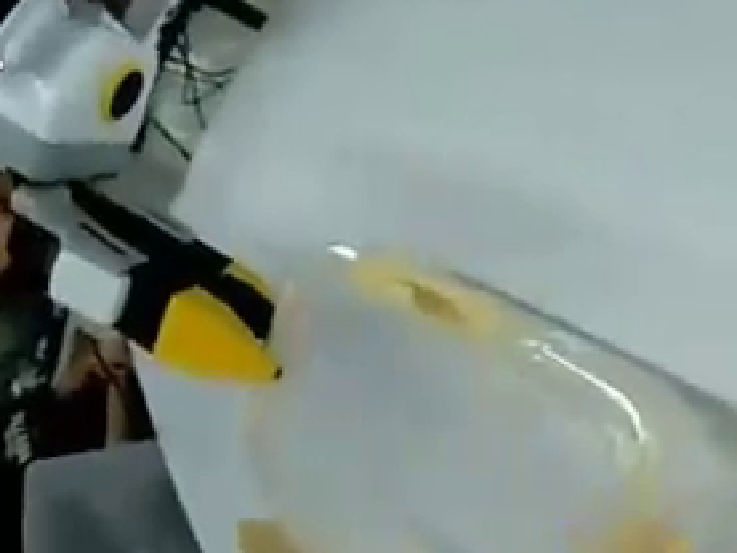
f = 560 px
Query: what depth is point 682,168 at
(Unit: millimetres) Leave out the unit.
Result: 186
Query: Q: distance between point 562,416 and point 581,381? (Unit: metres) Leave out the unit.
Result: 0.015
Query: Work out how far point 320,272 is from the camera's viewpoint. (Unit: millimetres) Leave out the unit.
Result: 374
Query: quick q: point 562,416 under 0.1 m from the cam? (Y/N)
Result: N
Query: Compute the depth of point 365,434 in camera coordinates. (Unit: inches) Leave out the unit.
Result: 11.2
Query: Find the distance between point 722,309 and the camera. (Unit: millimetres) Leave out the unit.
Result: 158
